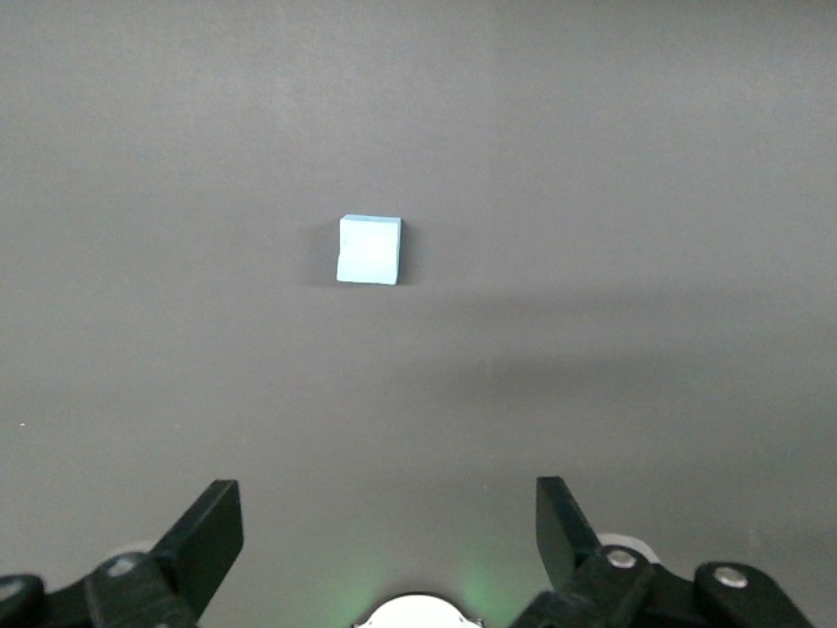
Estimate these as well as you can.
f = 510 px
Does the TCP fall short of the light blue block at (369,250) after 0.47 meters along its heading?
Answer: no
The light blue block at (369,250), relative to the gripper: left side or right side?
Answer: left
